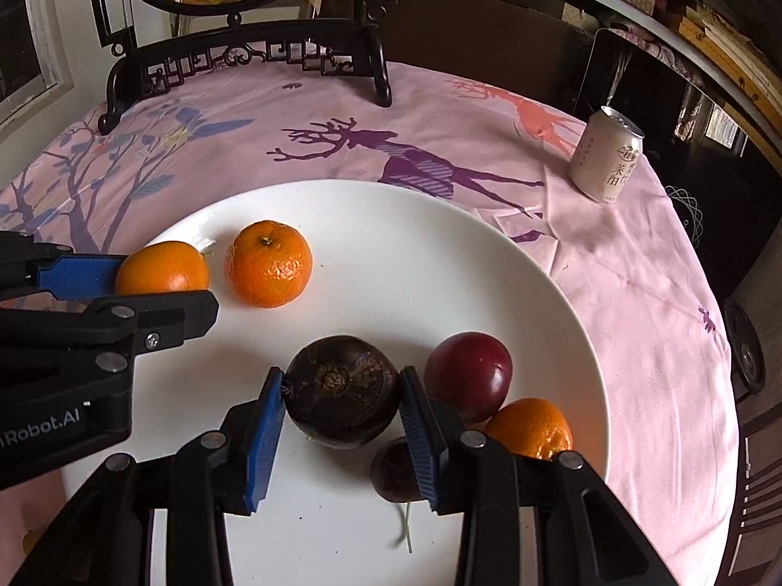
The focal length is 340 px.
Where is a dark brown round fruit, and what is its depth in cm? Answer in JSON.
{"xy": [341, 390], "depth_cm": 10.8}
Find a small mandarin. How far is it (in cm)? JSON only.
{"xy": [530, 426], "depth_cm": 10.5}
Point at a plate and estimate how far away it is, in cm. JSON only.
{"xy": [404, 239], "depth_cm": 19.0}
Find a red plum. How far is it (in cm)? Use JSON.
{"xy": [467, 377], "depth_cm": 12.3}
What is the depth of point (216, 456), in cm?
7.1
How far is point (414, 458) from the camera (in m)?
0.09
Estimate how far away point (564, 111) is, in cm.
73.5
